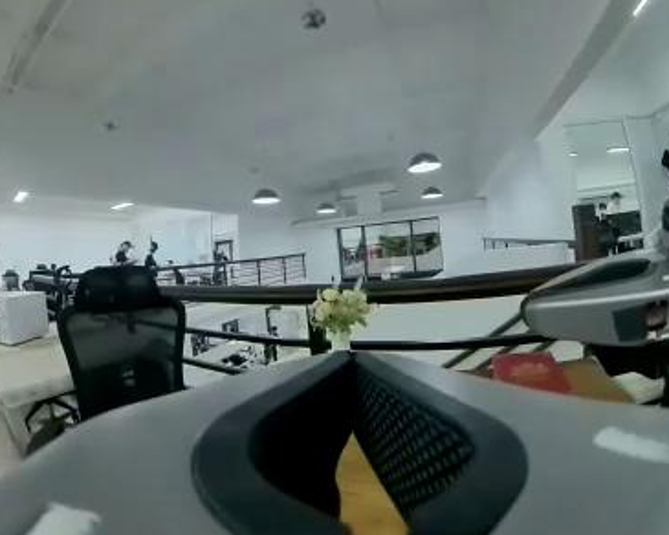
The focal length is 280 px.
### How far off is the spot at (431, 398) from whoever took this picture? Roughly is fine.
3in.

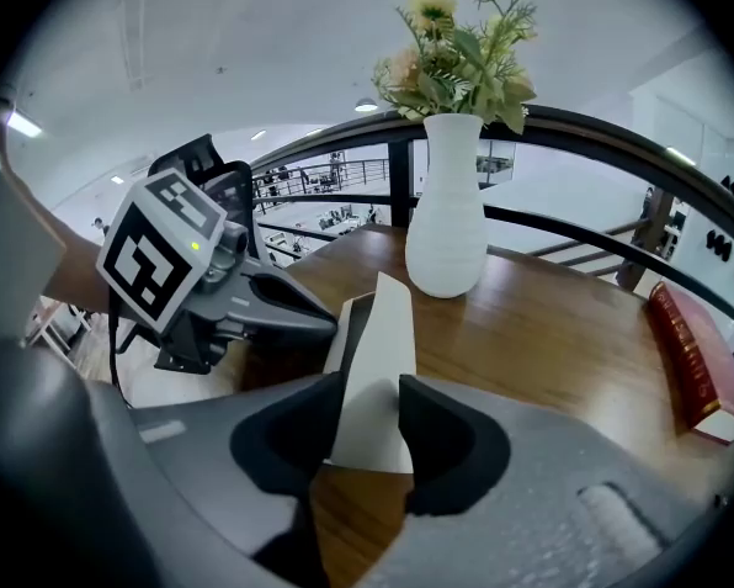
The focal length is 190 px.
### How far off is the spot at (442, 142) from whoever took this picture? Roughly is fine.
5in.

